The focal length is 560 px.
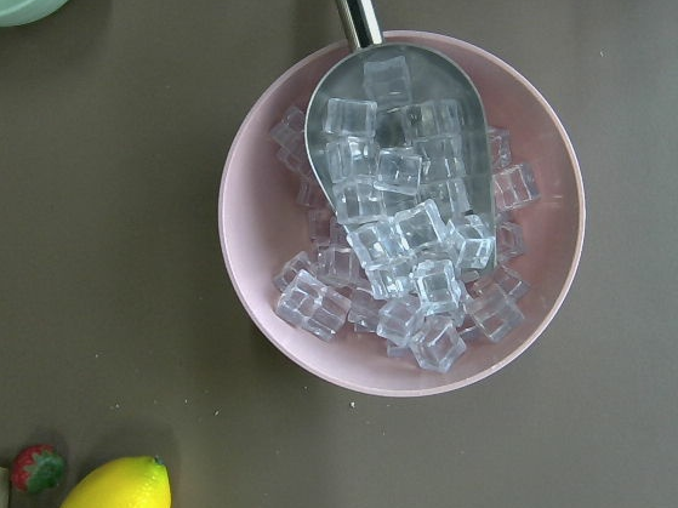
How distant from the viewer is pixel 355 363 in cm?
33.6

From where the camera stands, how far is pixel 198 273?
1.343 feet

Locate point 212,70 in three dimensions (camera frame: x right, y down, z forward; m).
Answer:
(-0.092, -0.133, 0.407)

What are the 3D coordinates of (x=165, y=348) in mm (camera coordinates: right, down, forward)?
(-126, 69, 411)

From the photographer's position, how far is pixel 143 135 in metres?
0.410

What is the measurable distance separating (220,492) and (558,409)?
0.815 feet

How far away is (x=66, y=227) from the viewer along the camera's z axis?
0.414 metres

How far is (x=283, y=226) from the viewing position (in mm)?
371

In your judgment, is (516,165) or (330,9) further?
(330,9)

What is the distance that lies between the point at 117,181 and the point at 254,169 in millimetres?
138

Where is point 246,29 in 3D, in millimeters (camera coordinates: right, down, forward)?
(-67, -163, 405)

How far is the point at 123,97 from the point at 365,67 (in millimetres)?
206

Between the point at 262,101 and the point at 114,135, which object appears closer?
the point at 262,101

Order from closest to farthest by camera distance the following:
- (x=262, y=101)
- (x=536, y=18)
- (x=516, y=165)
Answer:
(x=262, y=101) < (x=516, y=165) < (x=536, y=18)

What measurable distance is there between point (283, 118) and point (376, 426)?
224 millimetres

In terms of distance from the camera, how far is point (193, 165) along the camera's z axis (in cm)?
40.8

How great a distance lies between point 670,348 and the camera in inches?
15.33

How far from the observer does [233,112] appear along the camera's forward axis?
0.407m

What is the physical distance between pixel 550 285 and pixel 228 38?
280mm

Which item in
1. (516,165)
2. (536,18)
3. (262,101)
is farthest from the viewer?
(536,18)

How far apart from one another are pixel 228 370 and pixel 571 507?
0.261 m

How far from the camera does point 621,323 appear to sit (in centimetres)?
39.1

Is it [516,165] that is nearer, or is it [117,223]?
[516,165]
